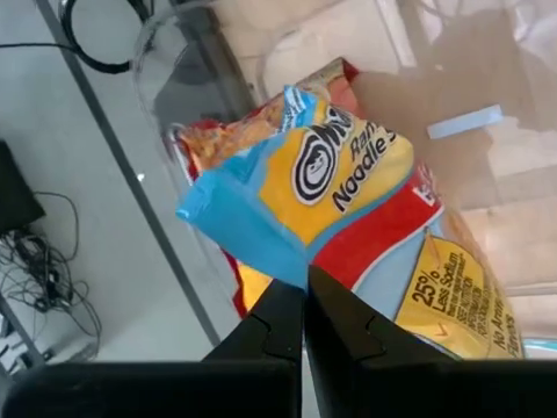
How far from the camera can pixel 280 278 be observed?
3.62 inches

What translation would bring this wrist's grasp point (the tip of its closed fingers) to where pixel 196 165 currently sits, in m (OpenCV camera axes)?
(-0.044, -0.041, 0.069)

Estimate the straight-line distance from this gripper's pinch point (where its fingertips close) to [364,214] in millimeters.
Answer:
34

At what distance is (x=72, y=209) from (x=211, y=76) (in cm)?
185.0

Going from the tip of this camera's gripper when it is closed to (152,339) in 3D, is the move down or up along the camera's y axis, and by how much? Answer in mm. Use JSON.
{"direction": "down", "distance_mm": 670}

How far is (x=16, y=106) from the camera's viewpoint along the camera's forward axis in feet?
5.63

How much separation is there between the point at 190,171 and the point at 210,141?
0.80 inches

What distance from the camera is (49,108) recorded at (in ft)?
5.33

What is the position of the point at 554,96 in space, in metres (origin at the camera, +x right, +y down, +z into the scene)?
(0.142, -0.058, 0.200)

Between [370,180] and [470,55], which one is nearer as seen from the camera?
[370,180]

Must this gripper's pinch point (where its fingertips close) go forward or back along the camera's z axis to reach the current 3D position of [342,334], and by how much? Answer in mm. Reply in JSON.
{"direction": "back", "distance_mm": 42}

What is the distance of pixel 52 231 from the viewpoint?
6.477 feet

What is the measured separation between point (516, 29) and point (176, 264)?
158.6 centimetres

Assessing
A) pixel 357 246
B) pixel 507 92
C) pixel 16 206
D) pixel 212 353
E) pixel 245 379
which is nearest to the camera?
pixel 245 379

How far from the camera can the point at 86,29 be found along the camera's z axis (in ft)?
4.14

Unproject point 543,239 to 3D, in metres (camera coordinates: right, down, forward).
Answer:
(0.155, 0.018, 0.225)

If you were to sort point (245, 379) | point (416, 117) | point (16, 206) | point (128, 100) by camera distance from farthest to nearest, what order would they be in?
point (16, 206) → point (128, 100) → point (416, 117) → point (245, 379)

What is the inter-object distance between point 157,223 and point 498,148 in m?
1.53

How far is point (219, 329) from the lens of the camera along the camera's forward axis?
1.68 m

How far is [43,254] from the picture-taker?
6.873ft

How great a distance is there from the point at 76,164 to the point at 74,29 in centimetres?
63.1

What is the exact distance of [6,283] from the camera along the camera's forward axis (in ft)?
6.84

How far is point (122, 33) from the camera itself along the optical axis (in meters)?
1.22

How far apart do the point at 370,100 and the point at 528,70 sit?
8.2 centimetres

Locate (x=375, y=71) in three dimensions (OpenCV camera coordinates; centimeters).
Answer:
(5.9, -8.4, 23.1)

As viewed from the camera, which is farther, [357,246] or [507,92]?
[507,92]

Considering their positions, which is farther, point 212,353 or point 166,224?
point 166,224
